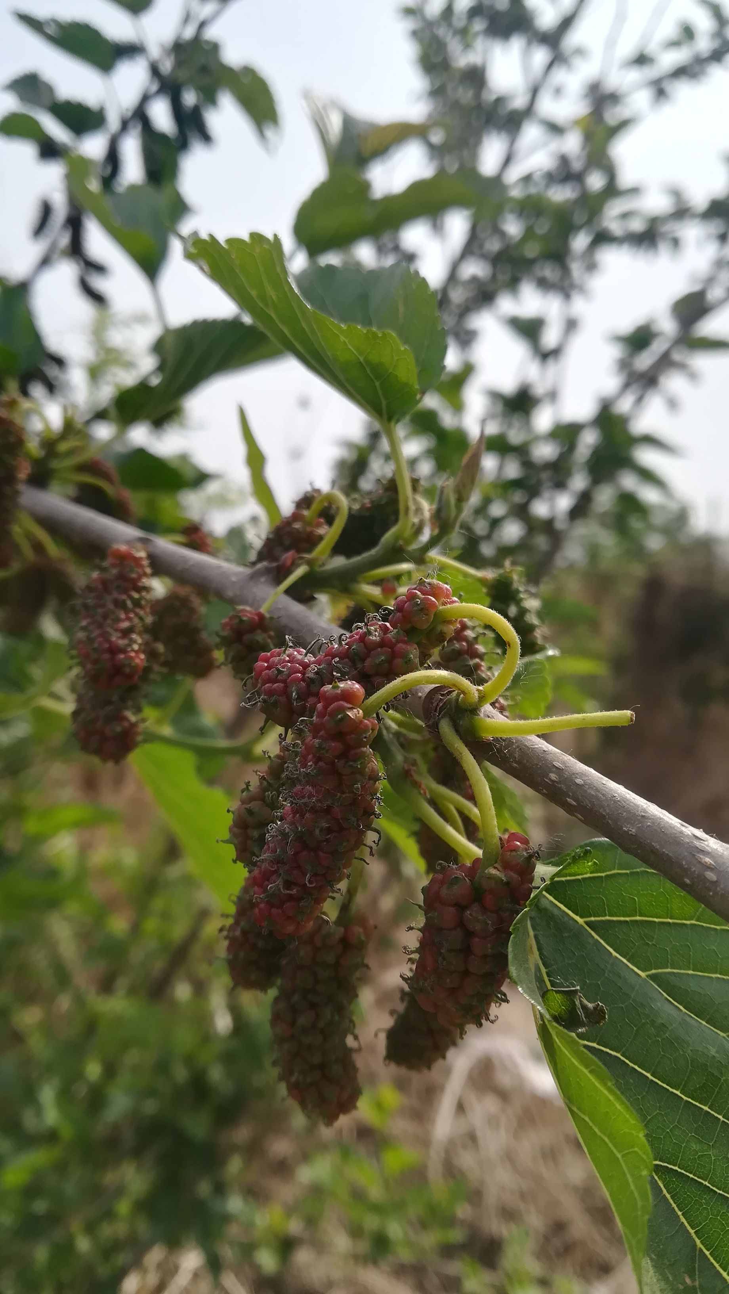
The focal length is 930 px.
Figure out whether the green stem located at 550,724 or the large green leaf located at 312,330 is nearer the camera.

green stem

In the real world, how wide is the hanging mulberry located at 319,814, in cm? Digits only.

1.1

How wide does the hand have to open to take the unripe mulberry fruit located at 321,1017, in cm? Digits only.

1.2

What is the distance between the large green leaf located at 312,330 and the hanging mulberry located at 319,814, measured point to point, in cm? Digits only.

8.3

